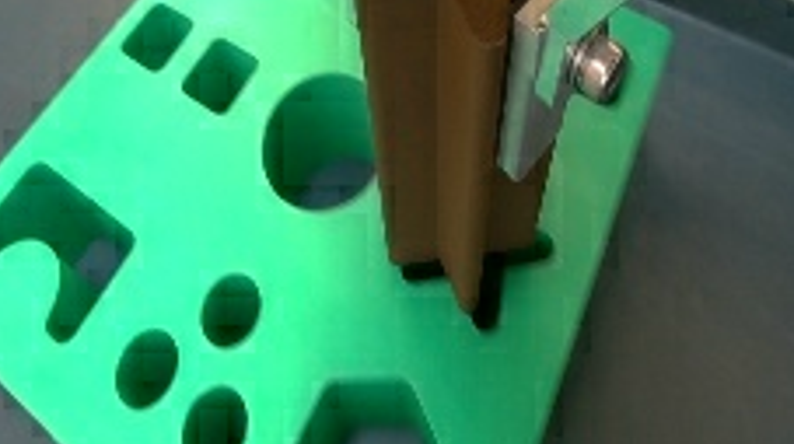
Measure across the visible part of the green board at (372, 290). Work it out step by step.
Actual size: about 23.1 cm
Edge pixels: (25, 136), (562, 375)
Size in the image = sqrt((562 - 25)^2 + (375 - 136)^2) = 588 px
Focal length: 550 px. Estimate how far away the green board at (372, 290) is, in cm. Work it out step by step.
Distance from the camera = focal length * actual size / size in the image = 550 * 23.1 / 588 = 21.6 cm
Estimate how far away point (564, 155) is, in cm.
21.7
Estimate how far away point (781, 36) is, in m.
0.29
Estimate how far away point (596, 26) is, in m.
0.10
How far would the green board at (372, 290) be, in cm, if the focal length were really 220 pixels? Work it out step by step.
Distance from the camera = focal length * actual size / size in the image = 220 * 23.1 / 588 = 8.6 cm
